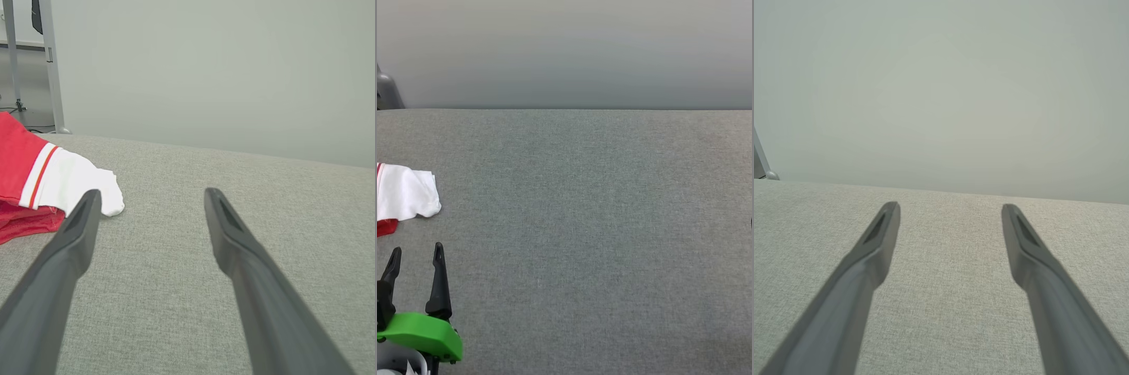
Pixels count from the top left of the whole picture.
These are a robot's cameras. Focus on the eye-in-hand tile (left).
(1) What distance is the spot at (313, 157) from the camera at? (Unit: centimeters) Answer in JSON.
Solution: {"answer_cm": 67.9}
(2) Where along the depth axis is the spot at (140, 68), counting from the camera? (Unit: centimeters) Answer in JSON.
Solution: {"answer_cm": 56.1}
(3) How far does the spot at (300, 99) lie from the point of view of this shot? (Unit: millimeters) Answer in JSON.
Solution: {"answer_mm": 596}
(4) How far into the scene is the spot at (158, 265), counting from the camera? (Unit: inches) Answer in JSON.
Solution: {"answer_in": 9.1}
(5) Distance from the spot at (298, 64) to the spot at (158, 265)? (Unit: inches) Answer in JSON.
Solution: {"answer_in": 20.3}
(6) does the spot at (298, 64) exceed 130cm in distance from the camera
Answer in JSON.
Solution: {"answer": false}
